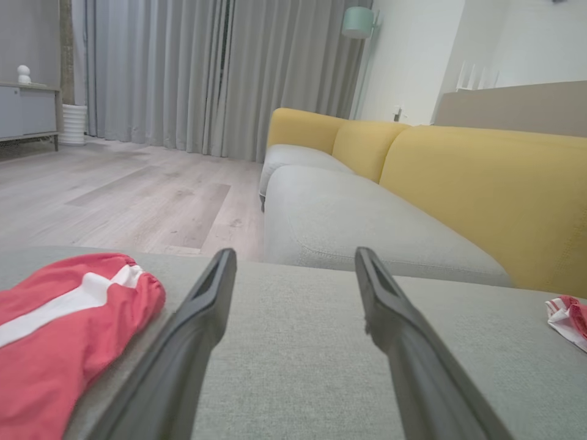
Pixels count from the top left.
> What's the camera's distance to the spot at [322, 117]?
Maybe 2.79 m.
> The spot at [228, 177] vs the spot at [150, 384], which is nearer the lens?
The nearer one is the spot at [150, 384].
> For this image, is the camera closer to the spot at [241, 65] or not, when compared with the spot at [562, 107]? Write 1 for yes and 0 for no.
0
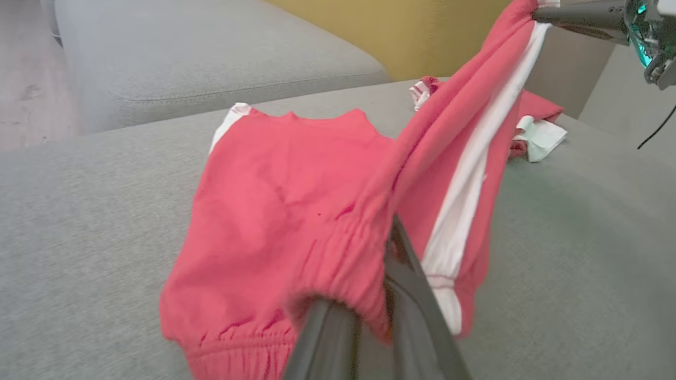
> What's the camera's distance to the spot at [321, 37]?
Maybe 0.80 m.
> The spot at [72, 337] vs the spot at [278, 336], which is nearer the lens?
The nearer one is the spot at [278, 336].
> For this image, is the camera closer to the spot at [239, 74] or not, when compared with the spot at [491, 297]? Write 1 for yes and 0 for no.
0
